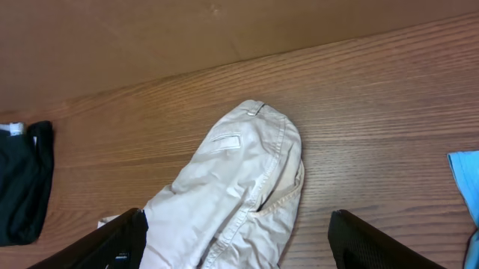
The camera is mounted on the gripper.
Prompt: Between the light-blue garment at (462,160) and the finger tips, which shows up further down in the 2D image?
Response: the finger tips

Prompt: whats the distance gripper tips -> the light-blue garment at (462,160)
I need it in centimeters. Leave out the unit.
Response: 34.2

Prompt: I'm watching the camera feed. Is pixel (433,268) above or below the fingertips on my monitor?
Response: below

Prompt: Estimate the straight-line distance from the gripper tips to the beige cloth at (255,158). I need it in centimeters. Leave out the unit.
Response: 22.1

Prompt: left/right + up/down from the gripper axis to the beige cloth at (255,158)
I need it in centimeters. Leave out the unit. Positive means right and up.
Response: (2.2, -8.9)

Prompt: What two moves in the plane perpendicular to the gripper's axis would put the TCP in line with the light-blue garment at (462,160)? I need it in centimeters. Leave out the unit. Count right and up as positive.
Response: (27.6, -8.2)

